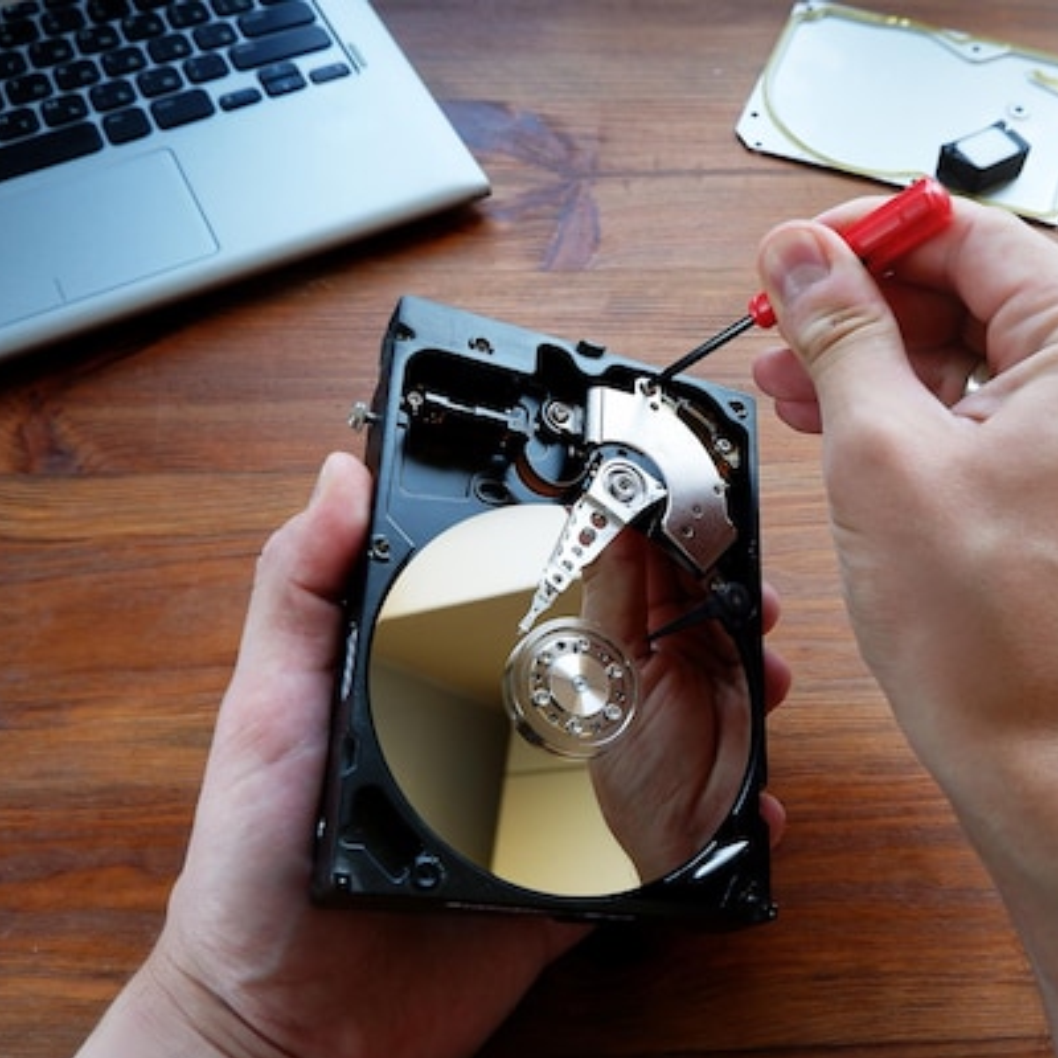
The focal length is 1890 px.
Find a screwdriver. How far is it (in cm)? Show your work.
Pixel: (863, 242)
Edge pixels: (657, 379), (948, 191)
Size in the image = sqrt((948 - 657)^2 + (379 - 191)^2) = 346 px
True size: about 8.4 cm
Distance = focal length * true size / size in the image = 1890 * 8.4 / 346 = 45.9 cm
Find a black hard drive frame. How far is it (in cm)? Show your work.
Pixel: (456, 493)
Edge pixels: (488, 318), (540, 911)
Size in the image = sqrt((540 - 488)^2 + (911 - 318)^2) = 595 px
True size: about 14.7 cm
Distance = focal length * true size / size in the image = 1890 * 14.7 / 595 = 46.7 cm
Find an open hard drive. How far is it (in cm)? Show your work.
Pixel: (551, 638)
Edge pixels: (530, 331), (562, 913)
Size in the image = sqrt((562 - 530)^2 + (913 - 331)^2) = 583 px
True size: about 14.7 cm
Distance = focal length * true size / size in the image = 1890 * 14.7 / 583 = 47.7 cm
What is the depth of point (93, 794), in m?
0.478
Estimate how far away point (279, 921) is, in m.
0.448
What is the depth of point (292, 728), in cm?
46.6
